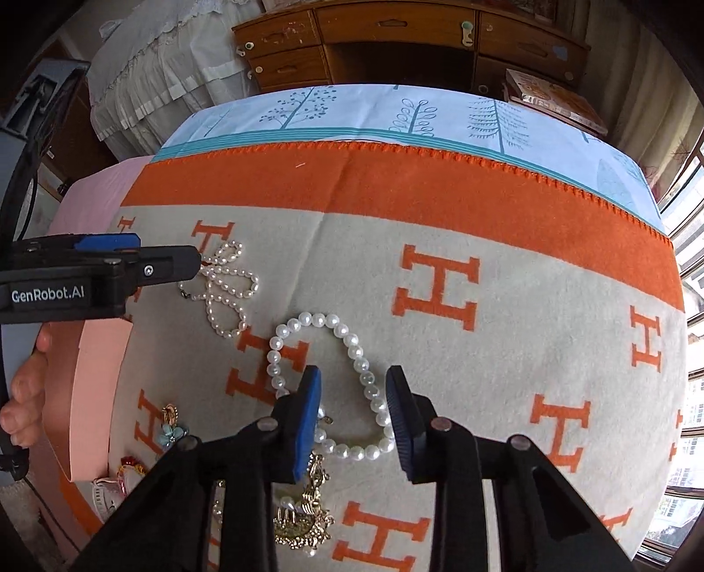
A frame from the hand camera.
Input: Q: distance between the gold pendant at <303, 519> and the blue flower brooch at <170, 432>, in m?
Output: 0.098
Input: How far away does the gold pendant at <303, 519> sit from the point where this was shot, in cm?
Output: 11.0
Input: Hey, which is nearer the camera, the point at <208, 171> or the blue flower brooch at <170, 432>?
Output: blue flower brooch at <170, 432>
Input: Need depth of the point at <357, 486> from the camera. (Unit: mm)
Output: 116
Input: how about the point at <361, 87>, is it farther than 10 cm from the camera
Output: Yes.
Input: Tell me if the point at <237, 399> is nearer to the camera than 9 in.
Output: Yes.
